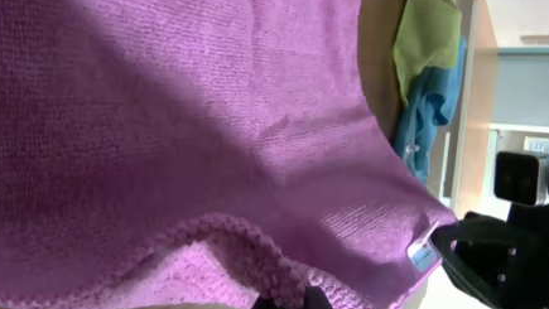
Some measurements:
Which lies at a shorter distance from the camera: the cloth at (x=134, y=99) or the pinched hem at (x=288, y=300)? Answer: The pinched hem
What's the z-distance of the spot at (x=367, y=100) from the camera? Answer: 40.1 centimeters
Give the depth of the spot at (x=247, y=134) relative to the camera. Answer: 21.4 centimeters
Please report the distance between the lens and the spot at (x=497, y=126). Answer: 265.2 centimeters
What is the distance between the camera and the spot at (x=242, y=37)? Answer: 19.9 centimeters
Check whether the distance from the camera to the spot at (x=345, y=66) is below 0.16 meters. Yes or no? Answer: No
